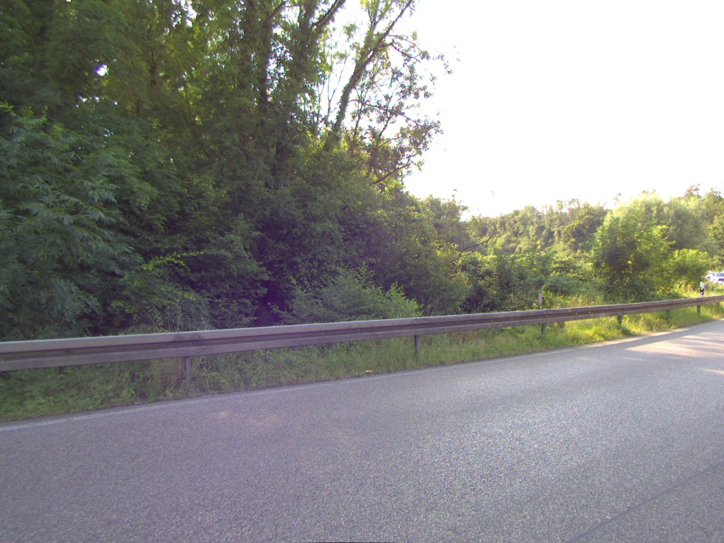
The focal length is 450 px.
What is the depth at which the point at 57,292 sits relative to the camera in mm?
5892

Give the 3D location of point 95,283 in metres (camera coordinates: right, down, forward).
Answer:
(-5.10, 0.23, 8.39)

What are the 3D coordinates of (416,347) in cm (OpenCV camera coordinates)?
(101, 135, 822)

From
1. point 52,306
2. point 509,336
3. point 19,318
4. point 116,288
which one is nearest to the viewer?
point 19,318

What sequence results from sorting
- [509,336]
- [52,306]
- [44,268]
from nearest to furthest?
1. [52,306]
2. [44,268]
3. [509,336]

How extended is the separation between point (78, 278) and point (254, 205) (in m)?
6.96

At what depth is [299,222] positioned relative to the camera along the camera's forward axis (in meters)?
14.4

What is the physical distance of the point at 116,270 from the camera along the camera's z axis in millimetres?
8982

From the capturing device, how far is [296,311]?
1212 cm

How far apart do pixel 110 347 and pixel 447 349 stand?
19.1 feet

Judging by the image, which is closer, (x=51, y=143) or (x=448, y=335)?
(x=51, y=143)

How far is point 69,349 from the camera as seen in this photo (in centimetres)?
496

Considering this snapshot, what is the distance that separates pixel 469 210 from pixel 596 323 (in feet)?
46.0

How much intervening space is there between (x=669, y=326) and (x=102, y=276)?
15360 millimetres

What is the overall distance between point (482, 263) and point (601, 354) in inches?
686

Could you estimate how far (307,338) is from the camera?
21.8ft

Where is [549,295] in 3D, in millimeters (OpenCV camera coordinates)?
(7498, 927, 18084)

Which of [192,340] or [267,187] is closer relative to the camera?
[192,340]

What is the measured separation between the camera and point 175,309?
813 centimetres

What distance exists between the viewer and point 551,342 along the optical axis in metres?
10.3

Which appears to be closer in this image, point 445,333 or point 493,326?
point 445,333

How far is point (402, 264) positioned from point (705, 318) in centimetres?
1094

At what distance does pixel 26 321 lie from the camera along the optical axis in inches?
223
